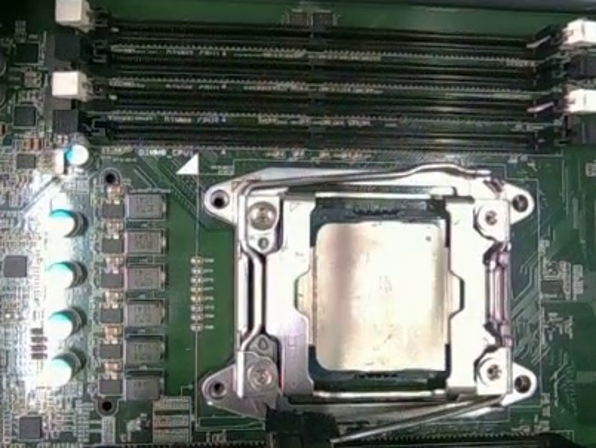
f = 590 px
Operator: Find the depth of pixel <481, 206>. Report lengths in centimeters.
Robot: Around 18.5 centimeters.
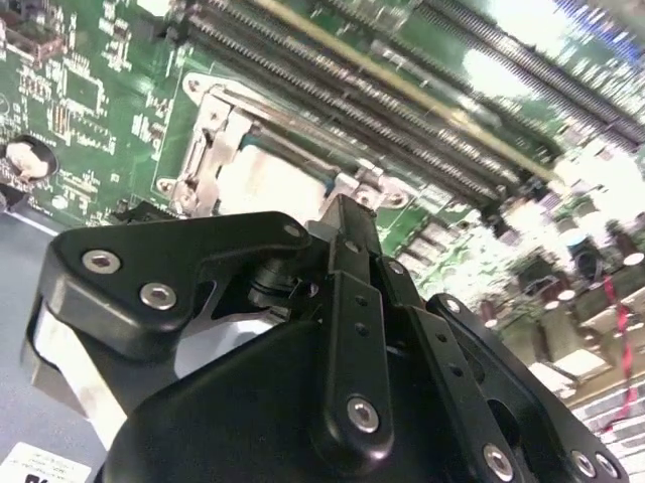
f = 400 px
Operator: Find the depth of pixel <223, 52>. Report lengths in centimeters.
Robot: Around 14.7 centimeters.
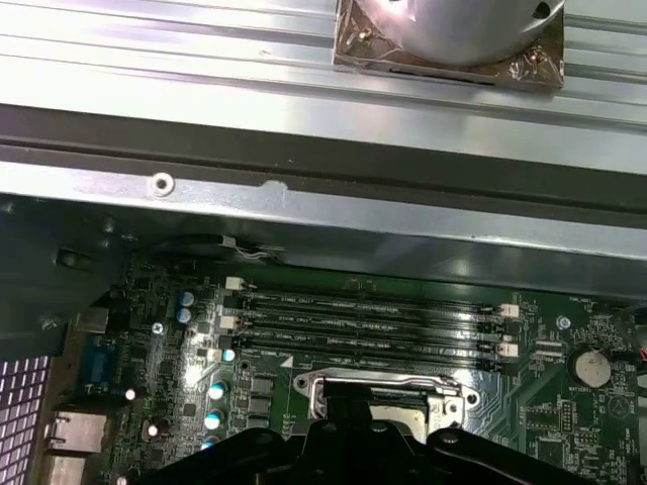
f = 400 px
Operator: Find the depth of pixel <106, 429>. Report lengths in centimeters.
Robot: Around 19.0 centimeters.
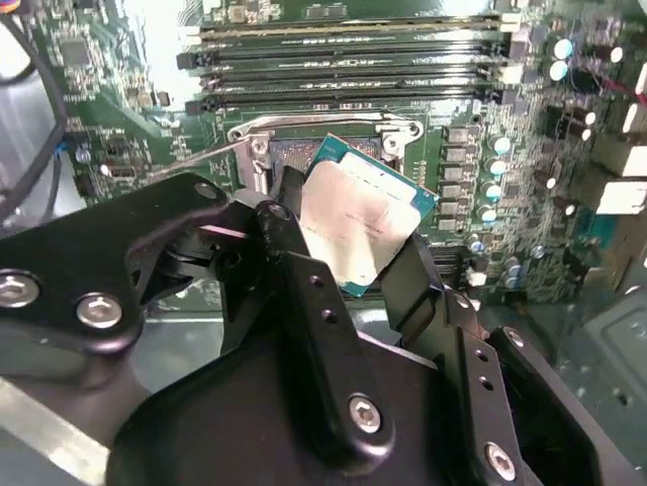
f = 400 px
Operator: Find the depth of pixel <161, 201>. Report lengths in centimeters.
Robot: Around 9.5 centimeters.
